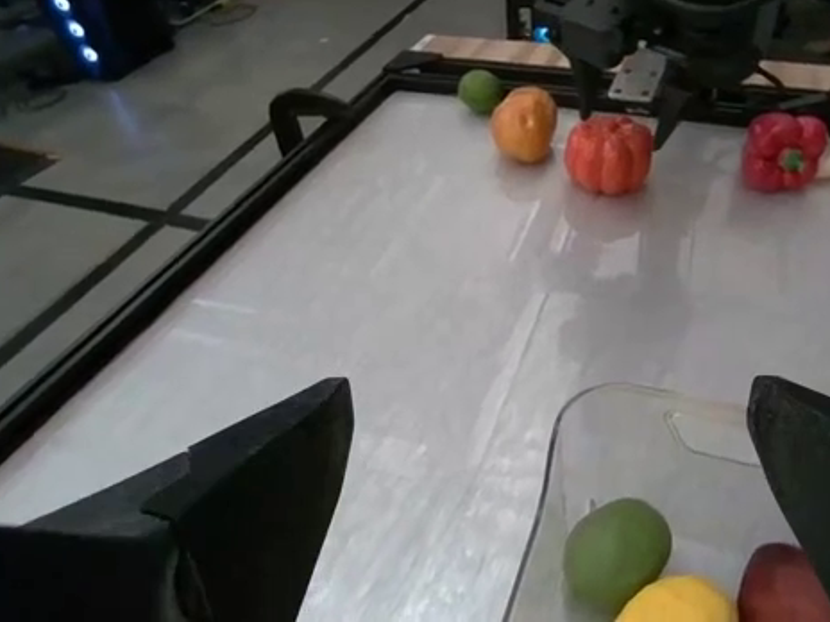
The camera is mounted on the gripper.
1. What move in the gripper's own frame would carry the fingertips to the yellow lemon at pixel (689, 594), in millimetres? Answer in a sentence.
Measured from the fingertips in the gripper frame, the yellow lemon at pixel (689, 594) lies 74 mm right, 149 mm down and 98 mm forward.
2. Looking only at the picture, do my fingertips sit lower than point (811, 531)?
No.
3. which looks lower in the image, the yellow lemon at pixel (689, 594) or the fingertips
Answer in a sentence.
The yellow lemon at pixel (689, 594) is lower in the image.
